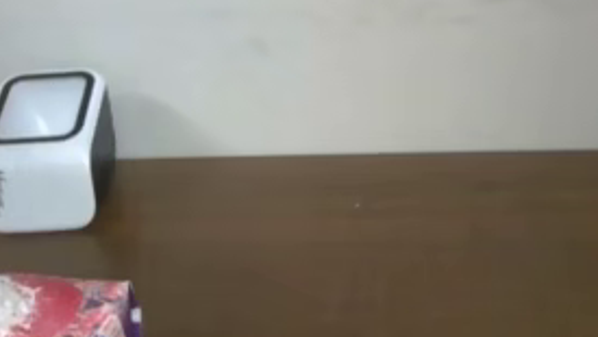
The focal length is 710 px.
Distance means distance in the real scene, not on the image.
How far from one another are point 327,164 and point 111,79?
0.202m

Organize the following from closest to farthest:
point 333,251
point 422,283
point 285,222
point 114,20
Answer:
point 422,283 → point 333,251 → point 285,222 → point 114,20

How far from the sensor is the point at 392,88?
0.612m

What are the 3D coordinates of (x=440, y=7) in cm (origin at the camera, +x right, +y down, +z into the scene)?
(11.4, -12.9, 58.2)

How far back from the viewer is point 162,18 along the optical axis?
60.3 cm

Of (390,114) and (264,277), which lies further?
(390,114)

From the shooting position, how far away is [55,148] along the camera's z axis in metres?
0.513

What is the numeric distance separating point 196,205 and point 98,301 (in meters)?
0.222

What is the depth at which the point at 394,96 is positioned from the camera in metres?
0.615

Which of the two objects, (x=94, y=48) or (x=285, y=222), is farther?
(x=94, y=48)

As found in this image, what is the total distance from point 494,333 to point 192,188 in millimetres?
292

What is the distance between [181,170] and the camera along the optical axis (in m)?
0.623

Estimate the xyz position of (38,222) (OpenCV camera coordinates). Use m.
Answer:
(-0.194, 0.041, 0.523)

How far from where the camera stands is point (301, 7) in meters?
0.591

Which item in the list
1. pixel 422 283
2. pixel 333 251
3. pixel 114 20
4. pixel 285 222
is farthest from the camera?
pixel 114 20

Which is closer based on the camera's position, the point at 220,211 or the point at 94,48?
the point at 220,211

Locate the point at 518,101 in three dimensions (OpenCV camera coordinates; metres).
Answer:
(0.187, -0.057, 0.608)

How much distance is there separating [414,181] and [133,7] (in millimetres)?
273

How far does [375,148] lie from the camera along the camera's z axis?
0.636 meters

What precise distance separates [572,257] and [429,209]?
11.2 cm

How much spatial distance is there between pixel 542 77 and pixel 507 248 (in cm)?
19.1

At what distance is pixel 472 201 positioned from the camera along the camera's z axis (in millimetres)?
537

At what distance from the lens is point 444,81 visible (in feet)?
1.988
